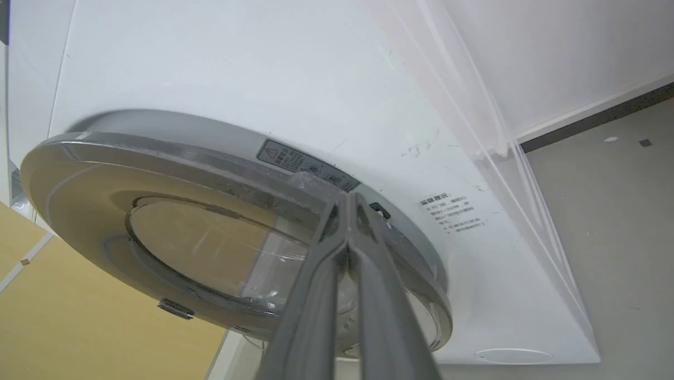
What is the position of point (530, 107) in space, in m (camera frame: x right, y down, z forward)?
(0.460, -0.198, 0.629)

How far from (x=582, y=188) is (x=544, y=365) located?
0.380 m

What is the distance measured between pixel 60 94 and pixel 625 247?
2.610 feet

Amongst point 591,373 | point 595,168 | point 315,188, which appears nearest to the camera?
point 315,188

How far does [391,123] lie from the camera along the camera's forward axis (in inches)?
5.88

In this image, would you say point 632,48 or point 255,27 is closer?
point 255,27

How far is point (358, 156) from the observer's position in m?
0.172

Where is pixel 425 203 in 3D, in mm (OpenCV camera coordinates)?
(63, 9, 193)

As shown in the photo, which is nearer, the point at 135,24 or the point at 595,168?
the point at 135,24

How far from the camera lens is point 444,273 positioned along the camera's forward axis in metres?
0.259

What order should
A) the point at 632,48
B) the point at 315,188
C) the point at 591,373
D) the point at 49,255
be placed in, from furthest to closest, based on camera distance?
the point at 49,255, the point at 632,48, the point at 591,373, the point at 315,188

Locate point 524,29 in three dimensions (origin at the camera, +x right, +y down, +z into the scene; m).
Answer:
(0.373, -0.318, 0.518)

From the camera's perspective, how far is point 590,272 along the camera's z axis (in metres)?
0.489

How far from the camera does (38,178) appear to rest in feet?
0.657

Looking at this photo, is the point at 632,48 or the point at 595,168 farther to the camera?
the point at 595,168

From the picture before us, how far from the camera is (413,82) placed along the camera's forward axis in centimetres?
13.1

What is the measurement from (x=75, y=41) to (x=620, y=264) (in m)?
0.763

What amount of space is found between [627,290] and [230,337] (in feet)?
4.075

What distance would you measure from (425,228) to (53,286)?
112.8 cm

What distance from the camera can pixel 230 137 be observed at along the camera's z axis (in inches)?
6.74

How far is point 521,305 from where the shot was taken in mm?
290

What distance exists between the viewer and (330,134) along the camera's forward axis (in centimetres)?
16.4

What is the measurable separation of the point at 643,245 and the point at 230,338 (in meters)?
1.301
